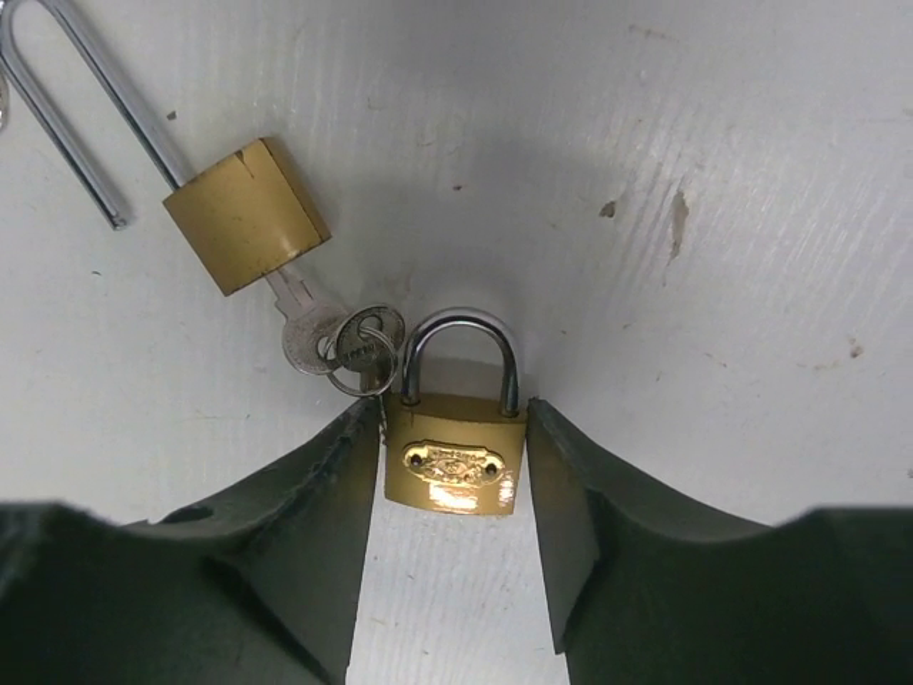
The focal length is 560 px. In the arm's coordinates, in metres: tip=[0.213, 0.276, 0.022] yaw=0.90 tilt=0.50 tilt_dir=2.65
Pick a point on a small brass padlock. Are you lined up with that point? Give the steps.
Small brass padlock: pixel (454, 448)
Where the gripper would land: (453, 412)
Gap right in the picture ≈ 0.001 m
Gap up in the picture ≈ -0.007 m
Picture right, in the arm's axes = (cos(yaw), sin(yaw)) = (cos(0.90), sin(0.90)) = (0.622, 0.783)
Picture up, in the arm's axes = (-sin(yaw), cos(yaw)) = (-0.783, 0.622)
Move = gap right × picture right + gap up × picture up = 0.001 × (0.622, 0.783) + (-0.007) × (-0.783, 0.622) = (0.006, -0.004) m
New position = tip + move = (0.213, 0.276) + (0.006, -0.004) = (0.219, 0.272) m
Length of the move = √(0.006² + (-0.004)²) = 0.007 m
Lined up (within 0.02 m)? 0.007 < 0.02, so yes
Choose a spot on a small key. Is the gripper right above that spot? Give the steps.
Small key: pixel (311, 321)
Where the gripper would land: (453, 412)
Gap right in the picture ≈ -0.036 m
Gap up in the picture ≈ 0.025 m
Picture right, in the arm's axes = (cos(yaw), sin(yaw)) = (cos(0.90), sin(0.90)) = (0.622, 0.783)
Picture up, in the arm's axes = (-sin(yaw), cos(yaw)) = (-0.783, 0.622)
Move = gap right × picture right + gap up × picture up = -0.036 × (0.622, 0.783) + 0.025 × (-0.783, 0.622) = (-0.042, -0.013) m
New position = tip + move = (0.213, 0.276) + (-0.042, -0.013) = (0.171, 0.263) m
Length of the move = √((-0.042)² + (-0.013)²) = 0.044 m
Lined up (within 0.02 m)? 0.044 ≥ 0.02, so no
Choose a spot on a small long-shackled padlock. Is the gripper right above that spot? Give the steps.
Small long-shackled padlock: pixel (246, 214)
Where the gripper would land: (453, 412)
Gap right in the picture ≈ -0.045 m
Gap up in the picture ≈ 0.054 m
Picture right, in the arm's axes = (cos(yaw), sin(yaw)) = (cos(0.90), sin(0.90)) = (0.622, 0.783)
Picture up, in the arm's axes = (-sin(yaw), cos(yaw)) = (-0.783, 0.622)
Move = gap right × picture right + gap up × picture up = -0.045 × (0.622, 0.783) + 0.054 × (-0.783, 0.622) = (-0.070, -0.002) m
New position = tip + move = (0.213, 0.276) + (-0.070, -0.002) = (0.143, 0.274) m
Length of the move = √((-0.070)² + (-0.002)²) = 0.070 m
Lined up (within 0.02 m)? 0.070 ≥ 0.02, so no
